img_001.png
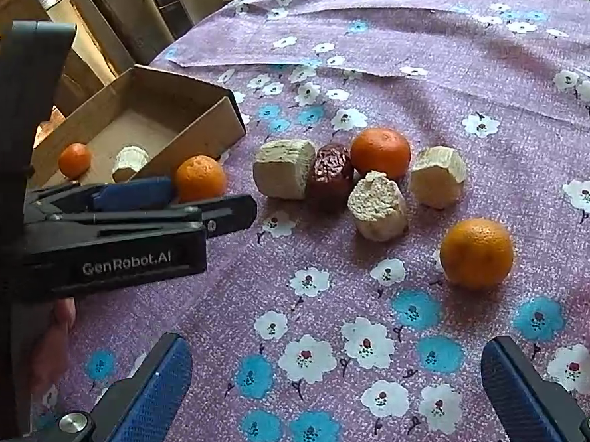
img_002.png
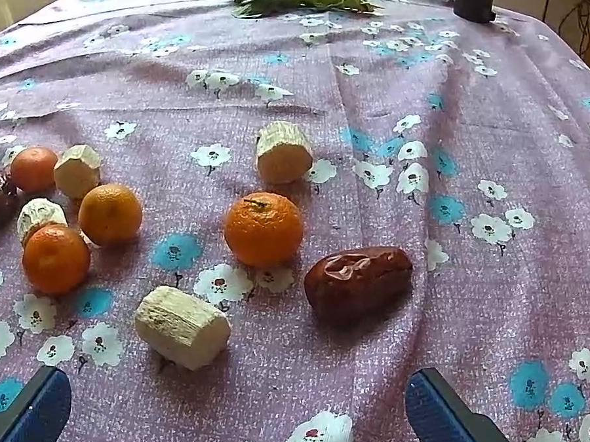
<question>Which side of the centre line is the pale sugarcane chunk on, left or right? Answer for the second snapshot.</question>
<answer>Left.</answer>
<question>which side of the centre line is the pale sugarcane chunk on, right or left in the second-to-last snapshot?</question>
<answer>Right.</answer>
